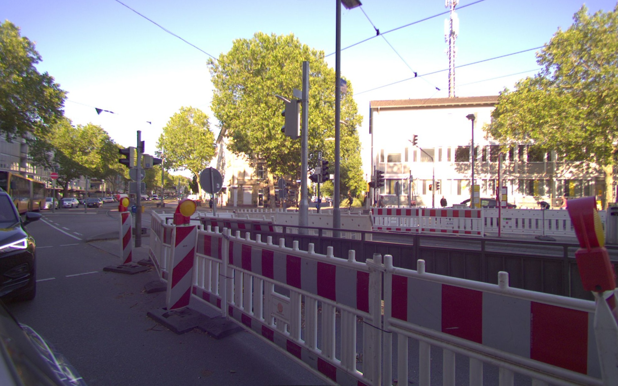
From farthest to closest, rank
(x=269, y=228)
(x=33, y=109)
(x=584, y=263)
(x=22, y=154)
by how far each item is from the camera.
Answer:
(x=22, y=154), (x=33, y=109), (x=584, y=263), (x=269, y=228)

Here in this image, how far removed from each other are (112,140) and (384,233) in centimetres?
8191

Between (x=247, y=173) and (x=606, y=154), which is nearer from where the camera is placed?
(x=606, y=154)

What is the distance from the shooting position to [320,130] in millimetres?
37902

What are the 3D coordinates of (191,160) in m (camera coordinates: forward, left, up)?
(63.01, 22.16, 5.97)

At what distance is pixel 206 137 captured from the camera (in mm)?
59703

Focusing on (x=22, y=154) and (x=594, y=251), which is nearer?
(x=594, y=251)

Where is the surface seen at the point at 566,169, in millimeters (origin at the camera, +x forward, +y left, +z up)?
(34578, -28183, 2348)

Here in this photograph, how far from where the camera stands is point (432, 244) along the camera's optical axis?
10837 millimetres

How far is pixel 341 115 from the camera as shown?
479 cm

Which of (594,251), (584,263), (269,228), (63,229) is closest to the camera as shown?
(269,228)

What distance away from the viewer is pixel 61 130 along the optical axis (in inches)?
2555

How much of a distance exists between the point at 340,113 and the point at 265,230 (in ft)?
7.36

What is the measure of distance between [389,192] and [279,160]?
45.0ft

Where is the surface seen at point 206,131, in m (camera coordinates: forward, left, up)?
(62.46, 19.06, 11.37)

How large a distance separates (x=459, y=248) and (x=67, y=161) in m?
71.3

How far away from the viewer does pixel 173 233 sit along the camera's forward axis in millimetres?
4843

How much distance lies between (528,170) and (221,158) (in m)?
59.2

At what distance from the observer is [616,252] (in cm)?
854

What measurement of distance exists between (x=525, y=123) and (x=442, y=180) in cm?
1203

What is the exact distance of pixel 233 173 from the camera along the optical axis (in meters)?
54.8

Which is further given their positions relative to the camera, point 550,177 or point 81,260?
point 550,177

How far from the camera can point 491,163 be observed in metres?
36.1
